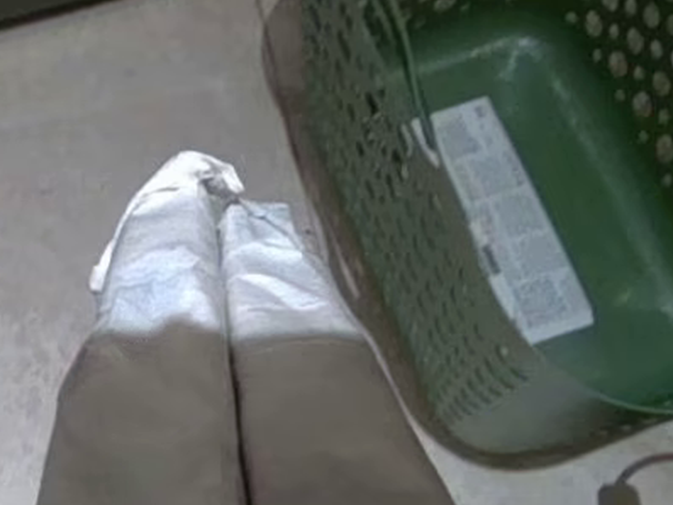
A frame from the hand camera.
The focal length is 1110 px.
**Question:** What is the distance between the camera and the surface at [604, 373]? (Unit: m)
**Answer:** I'd estimate 0.826 m.

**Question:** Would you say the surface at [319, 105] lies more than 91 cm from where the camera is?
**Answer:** nope

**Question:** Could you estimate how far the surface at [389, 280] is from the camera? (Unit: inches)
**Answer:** Estimated at 29.1 in.

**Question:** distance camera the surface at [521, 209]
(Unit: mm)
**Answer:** Roughly 861 mm.

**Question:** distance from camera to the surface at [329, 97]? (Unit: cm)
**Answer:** Close to 69.5 cm.

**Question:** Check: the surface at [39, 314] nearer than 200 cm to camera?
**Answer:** yep

